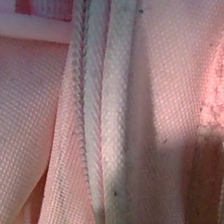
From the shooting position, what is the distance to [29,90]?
0.299ft

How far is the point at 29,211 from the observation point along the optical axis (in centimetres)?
10.3

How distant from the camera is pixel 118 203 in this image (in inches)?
3.25

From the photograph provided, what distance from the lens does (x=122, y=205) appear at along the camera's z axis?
3.27 inches

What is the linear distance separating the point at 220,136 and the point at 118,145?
0.093 ft

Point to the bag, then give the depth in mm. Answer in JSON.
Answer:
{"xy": [123, 148], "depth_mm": 82}

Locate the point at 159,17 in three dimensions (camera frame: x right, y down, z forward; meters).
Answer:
(0.011, -0.021, 0.083)

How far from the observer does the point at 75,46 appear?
0.263 ft

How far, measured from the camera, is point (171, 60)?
0.285ft

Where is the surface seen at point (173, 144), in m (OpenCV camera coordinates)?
(0.016, 0.009, 0.094)

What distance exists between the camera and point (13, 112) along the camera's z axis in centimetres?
9.1

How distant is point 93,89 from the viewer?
0.080m

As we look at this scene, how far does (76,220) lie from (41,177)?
16 mm
